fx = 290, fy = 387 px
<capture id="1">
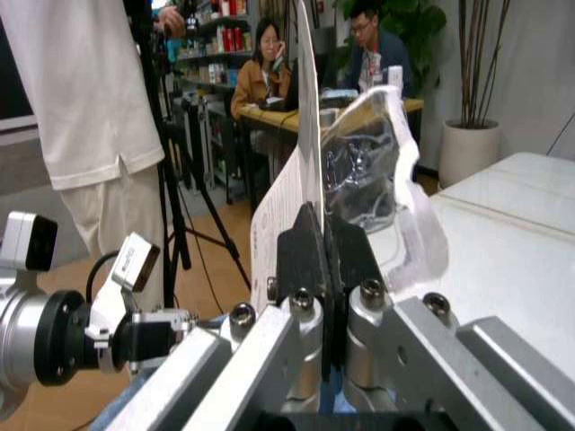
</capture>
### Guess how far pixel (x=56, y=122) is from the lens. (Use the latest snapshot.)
Approx. 736 mm

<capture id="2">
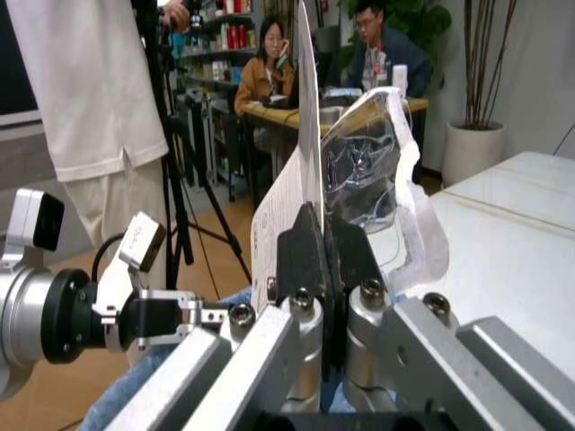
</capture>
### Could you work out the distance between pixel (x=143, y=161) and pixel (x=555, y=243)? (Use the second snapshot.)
Approx. 918 mm

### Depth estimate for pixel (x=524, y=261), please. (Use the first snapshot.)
Approx. 457 mm

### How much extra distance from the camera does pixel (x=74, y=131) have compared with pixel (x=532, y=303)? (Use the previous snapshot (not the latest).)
Approx. 360 mm

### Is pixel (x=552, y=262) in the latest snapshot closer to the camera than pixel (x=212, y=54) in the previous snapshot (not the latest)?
Yes

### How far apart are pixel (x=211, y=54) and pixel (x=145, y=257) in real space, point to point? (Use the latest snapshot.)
Approx. 3414 mm

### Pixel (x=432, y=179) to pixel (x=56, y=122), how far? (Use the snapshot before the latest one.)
Approx. 2868 mm

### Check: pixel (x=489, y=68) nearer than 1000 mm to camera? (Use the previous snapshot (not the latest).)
No

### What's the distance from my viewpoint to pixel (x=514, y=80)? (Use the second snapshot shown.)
Approx. 2153 mm

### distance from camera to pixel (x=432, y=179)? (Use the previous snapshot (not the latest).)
Approx. 2785 mm

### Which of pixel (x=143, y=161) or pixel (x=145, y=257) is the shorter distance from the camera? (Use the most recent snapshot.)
Pixel (x=145, y=257)

